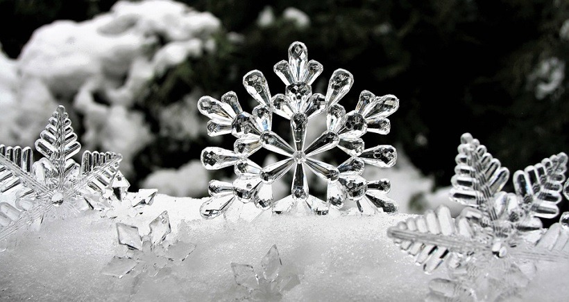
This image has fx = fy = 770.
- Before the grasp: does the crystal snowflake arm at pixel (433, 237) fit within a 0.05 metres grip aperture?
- yes
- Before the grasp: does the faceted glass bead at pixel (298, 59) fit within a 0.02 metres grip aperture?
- yes
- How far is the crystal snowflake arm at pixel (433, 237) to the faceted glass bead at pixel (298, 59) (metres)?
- approx. 0.122 metres
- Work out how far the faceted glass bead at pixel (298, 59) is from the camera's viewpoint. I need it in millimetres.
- approx. 407 millimetres
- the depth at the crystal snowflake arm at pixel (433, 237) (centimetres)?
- approx. 34.7 centimetres
